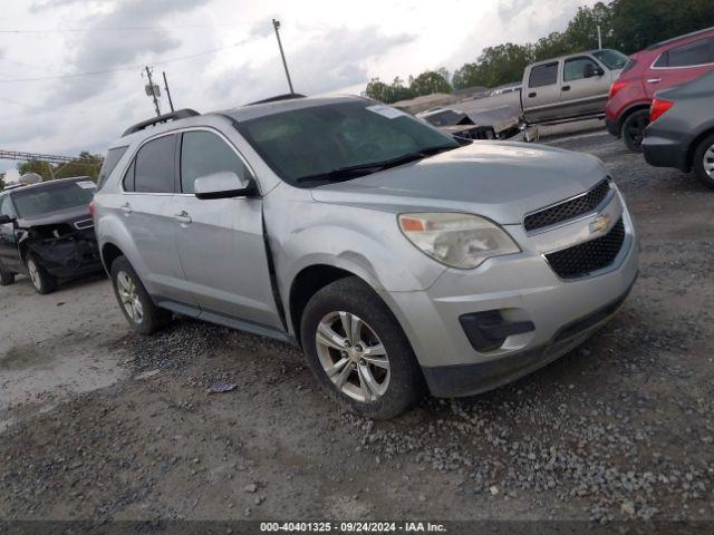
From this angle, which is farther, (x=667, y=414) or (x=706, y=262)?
(x=706, y=262)

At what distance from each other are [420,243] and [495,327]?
509mm

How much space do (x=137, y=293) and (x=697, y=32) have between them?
27.9 ft

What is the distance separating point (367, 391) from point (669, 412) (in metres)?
1.46

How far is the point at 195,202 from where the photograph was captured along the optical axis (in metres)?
4.09

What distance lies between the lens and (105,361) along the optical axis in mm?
5262

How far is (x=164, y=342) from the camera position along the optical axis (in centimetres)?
540

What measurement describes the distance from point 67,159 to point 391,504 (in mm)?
67291

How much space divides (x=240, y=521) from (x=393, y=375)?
3.19ft

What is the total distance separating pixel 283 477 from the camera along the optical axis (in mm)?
3006

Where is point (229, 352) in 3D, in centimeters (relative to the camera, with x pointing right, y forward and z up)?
(-101, 485, -68)

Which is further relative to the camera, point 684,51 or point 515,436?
point 684,51

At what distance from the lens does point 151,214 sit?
182 inches

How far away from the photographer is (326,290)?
320cm

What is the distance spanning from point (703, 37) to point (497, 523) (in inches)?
349

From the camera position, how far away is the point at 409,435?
3.15m

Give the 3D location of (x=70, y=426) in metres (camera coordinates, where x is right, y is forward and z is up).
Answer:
(-1.88, 4.02, -1.04)

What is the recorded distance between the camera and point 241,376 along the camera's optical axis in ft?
14.2

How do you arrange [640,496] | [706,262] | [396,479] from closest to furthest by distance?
[640,496] < [396,479] < [706,262]

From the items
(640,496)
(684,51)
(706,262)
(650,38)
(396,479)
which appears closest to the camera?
(640,496)

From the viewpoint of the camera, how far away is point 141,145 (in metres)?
5.00

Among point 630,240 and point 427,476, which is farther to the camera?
point 630,240

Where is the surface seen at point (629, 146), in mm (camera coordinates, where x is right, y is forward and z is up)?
(4462, 10031, 1980)
